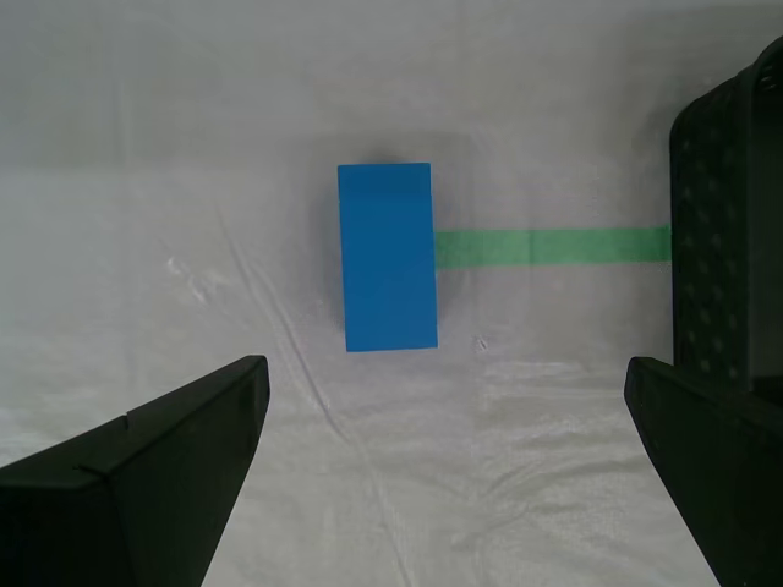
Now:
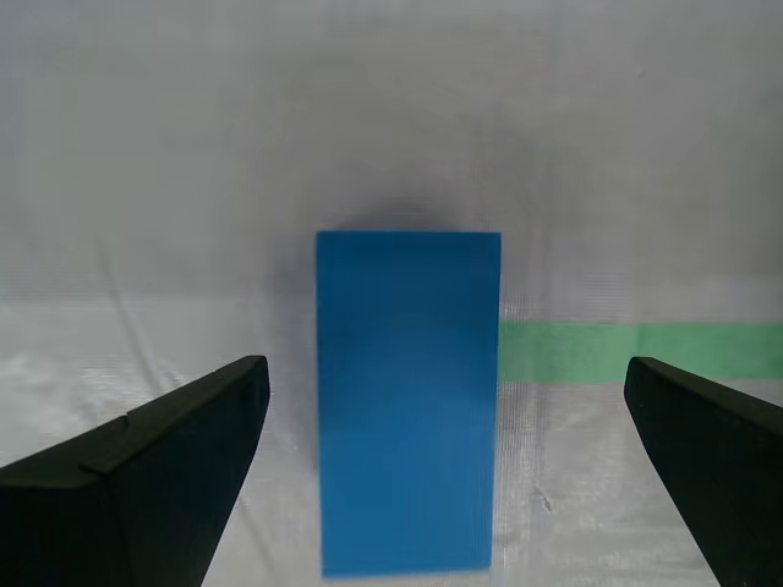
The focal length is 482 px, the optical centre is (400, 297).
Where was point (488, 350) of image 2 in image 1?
[427, 225]
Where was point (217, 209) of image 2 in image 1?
[278, 171]
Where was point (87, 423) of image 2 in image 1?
[206, 299]
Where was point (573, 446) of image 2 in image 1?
[495, 308]
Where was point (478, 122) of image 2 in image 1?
[424, 116]
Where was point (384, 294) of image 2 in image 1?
[372, 198]
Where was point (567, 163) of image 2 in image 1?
[477, 136]
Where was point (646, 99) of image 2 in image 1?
[521, 97]
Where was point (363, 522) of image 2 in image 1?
[367, 321]
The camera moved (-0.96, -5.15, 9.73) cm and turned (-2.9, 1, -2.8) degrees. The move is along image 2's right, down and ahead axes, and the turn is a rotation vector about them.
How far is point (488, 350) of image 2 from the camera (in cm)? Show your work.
Match in image 1: (427, 225)
Lens distortion: small
With the camera's turn undone = (427, 225) rotated by (2.9, -1, 2.8) degrees = (423, 201)
Disparity in y = 201 − 350 = -149 px
Pixels from centre = 201 − 297 = -96 px
Depth = (focal length × move down − pixels from centre × move ahead) / disparity = (482 × (-5.15) − (-96) × 9.73) / (-149) = (-2482.3 − (-934.08)) / (-149) = -1548.22 / (-149) = 10.4 cm
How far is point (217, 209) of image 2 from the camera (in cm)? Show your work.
Match in image 1: (278, 171)
Lens distortion: small
With the camera's turn undone = (278, 171) rotated by (2.9, -1, 2.8) degrees = (274, 138)
Disparity in y = 138 − 209 = -71 px
Pixels from centre = 138 − 297 = -159 px
Depth = (focal length × move down − pixels from centre × move ahead) / disparity = (482 × (-5.15) − (-159) × 9.73) / (-71) = (-2482.3 − (-1547.07)) / (-71) = -935.23 / (-71) = 13.2 cm
